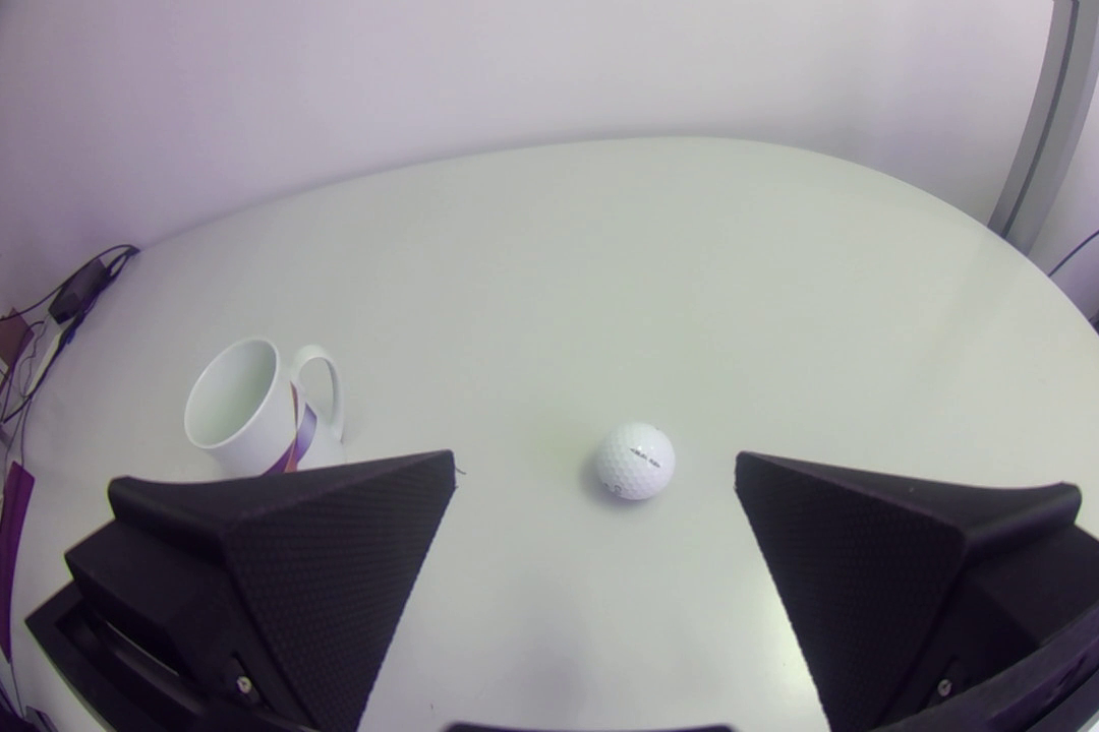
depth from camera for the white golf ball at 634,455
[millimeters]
around 239mm
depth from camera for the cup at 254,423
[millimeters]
around 192mm
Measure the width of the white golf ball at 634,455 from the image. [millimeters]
around 42mm
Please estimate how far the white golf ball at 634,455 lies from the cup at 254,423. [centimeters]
around 20.5cm
